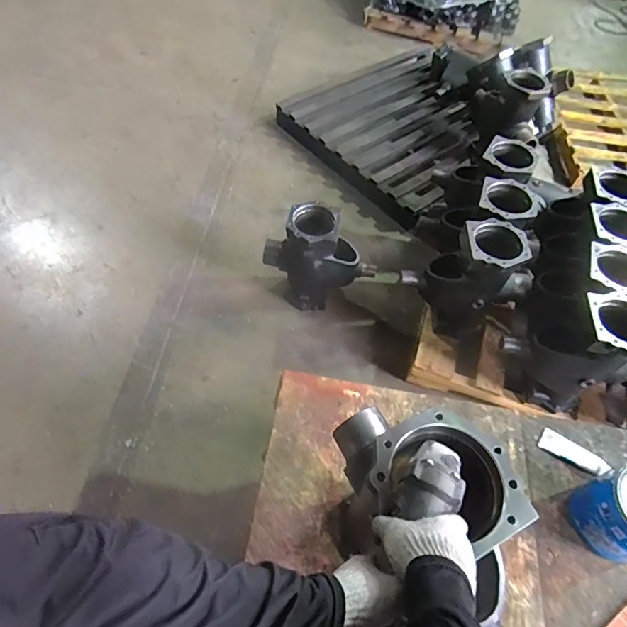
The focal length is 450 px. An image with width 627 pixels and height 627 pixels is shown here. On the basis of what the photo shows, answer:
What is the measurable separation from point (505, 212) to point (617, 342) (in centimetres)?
51.6

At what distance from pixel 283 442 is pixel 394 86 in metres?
2.154

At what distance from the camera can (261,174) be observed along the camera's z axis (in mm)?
2272

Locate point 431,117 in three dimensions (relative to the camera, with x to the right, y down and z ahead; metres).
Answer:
(0.607, -1.007, 2.315)

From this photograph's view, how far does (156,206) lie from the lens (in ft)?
7.169

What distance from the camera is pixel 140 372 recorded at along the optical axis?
5.416ft

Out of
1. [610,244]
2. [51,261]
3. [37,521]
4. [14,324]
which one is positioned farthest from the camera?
[51,261]

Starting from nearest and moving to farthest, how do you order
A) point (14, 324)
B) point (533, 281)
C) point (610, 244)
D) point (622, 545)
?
point (622, 545) → point (610, 244) → point (533, 281) → point (14, 324)

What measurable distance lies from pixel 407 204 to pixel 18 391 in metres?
1.752

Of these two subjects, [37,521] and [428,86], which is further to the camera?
[428,86]

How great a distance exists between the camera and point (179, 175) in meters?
2.272

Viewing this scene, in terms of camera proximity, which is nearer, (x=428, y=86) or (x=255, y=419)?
(x=255, y=419)

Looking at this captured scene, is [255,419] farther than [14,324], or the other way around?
[14,324]

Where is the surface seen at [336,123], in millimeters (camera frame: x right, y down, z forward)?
(120, -984, 2338)

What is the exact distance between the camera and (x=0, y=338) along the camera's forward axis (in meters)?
1.752

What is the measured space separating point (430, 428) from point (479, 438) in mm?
67

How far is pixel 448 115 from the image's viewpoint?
2322 millimetres

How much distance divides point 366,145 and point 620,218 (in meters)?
1.222

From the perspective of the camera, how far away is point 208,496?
1.441 m

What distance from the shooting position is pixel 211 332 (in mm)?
1795

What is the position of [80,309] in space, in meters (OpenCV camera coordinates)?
(-0.938, -0.016, 1.814)

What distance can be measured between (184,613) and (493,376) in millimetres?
1441

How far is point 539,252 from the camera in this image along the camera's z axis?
157.5cm
